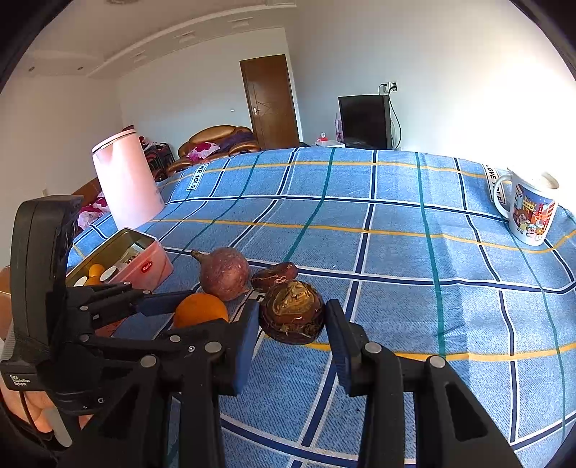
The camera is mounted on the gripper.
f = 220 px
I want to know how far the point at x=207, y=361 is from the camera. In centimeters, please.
roughly 7 cm
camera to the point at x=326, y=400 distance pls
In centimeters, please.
roughly 12 cm
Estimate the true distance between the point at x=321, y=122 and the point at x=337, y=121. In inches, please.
roughly 37 in
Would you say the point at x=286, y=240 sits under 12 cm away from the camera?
no
